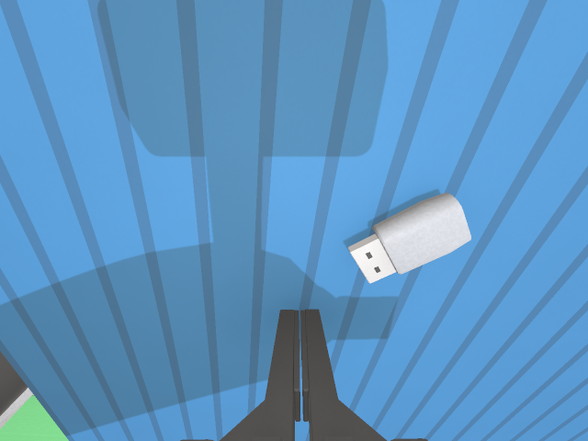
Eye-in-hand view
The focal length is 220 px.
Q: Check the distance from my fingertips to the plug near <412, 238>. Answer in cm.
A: 5.1
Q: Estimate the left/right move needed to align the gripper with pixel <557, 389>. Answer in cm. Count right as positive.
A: 12.7
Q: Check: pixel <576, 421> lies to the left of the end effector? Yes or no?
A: No
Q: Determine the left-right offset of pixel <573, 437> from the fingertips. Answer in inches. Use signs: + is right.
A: 6.5
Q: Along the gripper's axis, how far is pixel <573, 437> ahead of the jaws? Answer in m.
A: 0.007
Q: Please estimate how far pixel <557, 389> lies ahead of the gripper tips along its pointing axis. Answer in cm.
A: 0.6
